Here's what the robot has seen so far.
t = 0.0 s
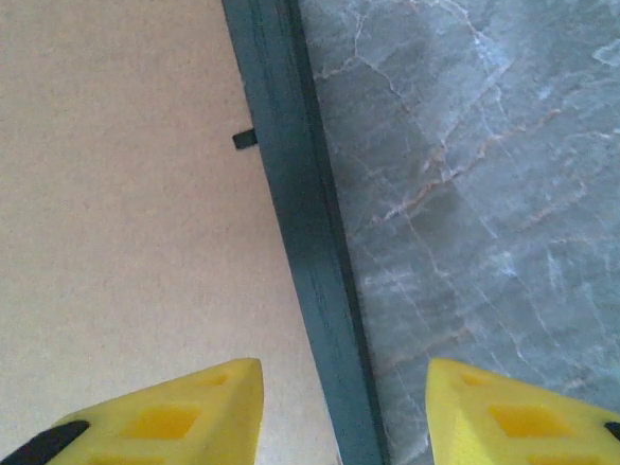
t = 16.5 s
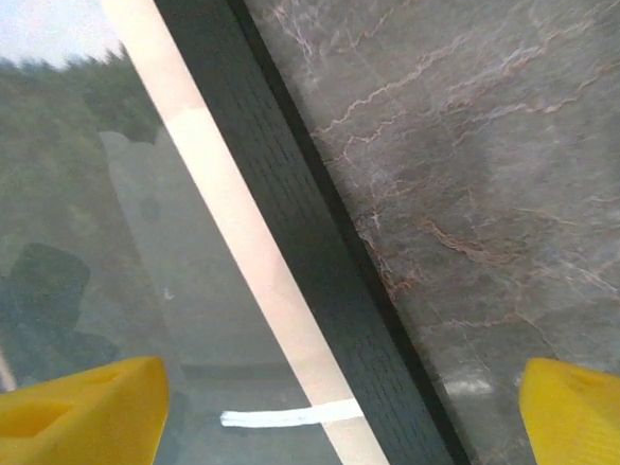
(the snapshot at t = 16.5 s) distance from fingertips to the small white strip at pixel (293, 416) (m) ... 0.075
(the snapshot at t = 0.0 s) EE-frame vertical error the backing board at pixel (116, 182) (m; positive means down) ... -0.029
